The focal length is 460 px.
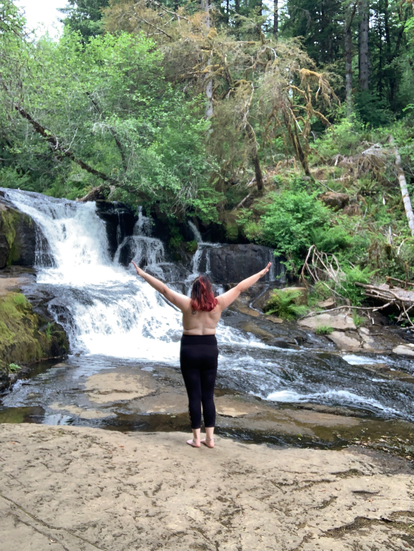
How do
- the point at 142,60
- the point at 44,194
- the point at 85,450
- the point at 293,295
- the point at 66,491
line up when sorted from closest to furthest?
the point at 66,491 → the point at 85,450 → the point at 293,295 → the point at 142,60 → the point at 44,194

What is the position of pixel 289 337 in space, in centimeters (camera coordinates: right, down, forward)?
(207, 157, 1151)

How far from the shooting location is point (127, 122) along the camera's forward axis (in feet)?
49.0

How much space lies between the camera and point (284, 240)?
16094mm

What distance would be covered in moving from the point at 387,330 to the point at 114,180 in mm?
10731

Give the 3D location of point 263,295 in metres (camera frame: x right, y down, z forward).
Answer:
(1.81, 0.65, 14.75)

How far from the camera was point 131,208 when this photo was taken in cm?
1844

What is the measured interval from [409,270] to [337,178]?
7.31m

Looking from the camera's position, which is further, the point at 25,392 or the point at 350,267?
the point at 350,267

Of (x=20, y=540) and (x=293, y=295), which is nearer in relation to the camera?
(x=20, y=540)

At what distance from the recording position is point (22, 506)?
111 inches

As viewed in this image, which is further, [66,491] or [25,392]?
[25,392]

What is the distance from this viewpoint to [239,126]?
54.7 feet

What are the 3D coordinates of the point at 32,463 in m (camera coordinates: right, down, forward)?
(-1.34, 1.45, 3.52)

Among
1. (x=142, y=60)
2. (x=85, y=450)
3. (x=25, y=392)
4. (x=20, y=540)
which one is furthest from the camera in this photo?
(x=142, y=60)

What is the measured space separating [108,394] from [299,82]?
23947 millimetres

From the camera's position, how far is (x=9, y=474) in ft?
10.8

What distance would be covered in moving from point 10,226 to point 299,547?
13.6 m

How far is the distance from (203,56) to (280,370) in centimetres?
1529

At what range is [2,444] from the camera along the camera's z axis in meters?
3.89

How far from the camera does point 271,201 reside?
18312mm

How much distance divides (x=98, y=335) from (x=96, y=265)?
588cm

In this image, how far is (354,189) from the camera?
1853cm
